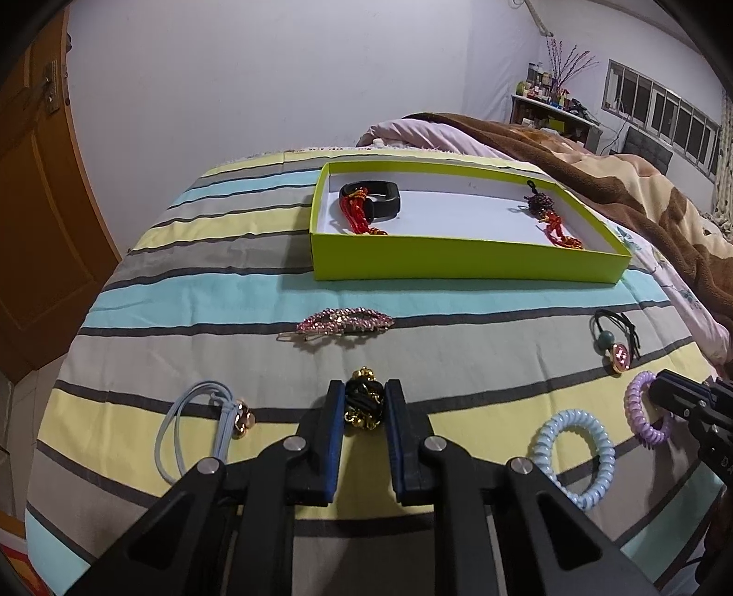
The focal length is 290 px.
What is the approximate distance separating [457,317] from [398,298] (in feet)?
0.122

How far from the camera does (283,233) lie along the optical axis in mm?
224

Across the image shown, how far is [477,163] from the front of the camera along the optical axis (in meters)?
0.391

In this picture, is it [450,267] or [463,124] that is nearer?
[450,267]

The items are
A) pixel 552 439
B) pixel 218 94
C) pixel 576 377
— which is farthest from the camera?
pixel 218 94

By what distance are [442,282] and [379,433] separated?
10.7cm

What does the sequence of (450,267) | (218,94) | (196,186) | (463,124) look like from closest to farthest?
(450,267), (196,186), (463,124), (218,94)

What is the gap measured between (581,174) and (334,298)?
74.2 centimetres

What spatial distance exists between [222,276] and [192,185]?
26.3cm

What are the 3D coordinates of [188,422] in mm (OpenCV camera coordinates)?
(-86, 58, 108)

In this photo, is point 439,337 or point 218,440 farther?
point 439,337

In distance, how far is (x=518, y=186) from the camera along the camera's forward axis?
28.3 cm

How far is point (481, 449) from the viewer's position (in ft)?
0.347

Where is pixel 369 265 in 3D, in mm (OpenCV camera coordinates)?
(2, -20, 174)

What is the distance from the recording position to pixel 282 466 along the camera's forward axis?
0.064 meters

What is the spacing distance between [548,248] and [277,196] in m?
0.258

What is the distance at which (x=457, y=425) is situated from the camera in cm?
11.5

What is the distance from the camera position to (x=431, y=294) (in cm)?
17.4

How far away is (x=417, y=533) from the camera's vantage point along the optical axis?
8.0 cm

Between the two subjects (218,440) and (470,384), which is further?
(470,384)

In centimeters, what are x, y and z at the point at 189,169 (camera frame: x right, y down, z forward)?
(-72.1, -54.2, 92.5)

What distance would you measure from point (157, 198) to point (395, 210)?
3.834 ft

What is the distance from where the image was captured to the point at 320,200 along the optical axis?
0.219 metres
